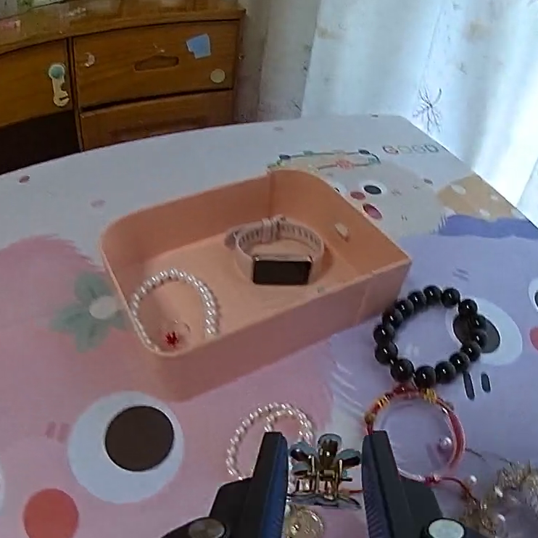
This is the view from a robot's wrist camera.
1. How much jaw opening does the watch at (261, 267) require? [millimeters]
69 millimeters.
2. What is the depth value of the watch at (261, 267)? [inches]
12.0 inches.
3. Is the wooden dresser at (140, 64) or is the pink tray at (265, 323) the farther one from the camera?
The wooden dresser.
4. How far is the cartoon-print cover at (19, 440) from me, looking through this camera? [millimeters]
215 millimeters.
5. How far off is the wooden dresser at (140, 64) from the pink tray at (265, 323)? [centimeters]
75.8 centimeters.
